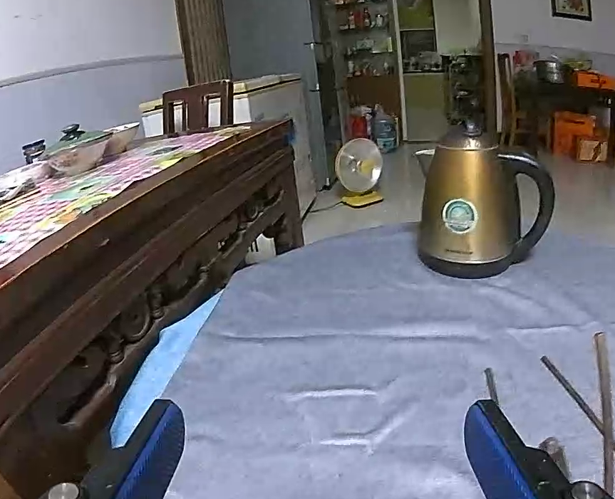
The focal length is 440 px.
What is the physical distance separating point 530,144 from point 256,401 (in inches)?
167.03

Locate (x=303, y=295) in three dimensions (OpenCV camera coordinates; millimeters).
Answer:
(-6, 65, 626)

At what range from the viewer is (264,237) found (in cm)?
95.7

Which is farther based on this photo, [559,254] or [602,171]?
[602,171]

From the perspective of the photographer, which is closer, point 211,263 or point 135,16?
point 211,263

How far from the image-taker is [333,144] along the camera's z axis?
329.0 centimetres

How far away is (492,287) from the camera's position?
580mm

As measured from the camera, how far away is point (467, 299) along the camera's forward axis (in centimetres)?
56.0

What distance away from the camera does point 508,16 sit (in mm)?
3536

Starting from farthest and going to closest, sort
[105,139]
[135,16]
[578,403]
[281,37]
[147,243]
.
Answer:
[281,37]
[135,16]
[105,139]
[147,243]
[578,403]

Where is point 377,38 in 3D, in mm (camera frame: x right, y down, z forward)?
(695, -2189, 4081)

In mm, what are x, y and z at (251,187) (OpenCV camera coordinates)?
(-109, -121, 837)

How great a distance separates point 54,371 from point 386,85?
174.60 inches

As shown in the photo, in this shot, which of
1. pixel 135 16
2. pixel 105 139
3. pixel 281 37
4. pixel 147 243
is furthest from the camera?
pixel 281 37

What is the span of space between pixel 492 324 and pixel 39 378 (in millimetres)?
511

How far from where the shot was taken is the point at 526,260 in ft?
2.100

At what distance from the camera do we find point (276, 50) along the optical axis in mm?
2984

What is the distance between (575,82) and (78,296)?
13.669 ft

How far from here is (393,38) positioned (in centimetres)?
402.3

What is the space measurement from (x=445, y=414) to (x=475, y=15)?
4.481m

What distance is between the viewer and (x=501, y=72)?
12.415 feet

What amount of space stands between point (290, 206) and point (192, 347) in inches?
23.83
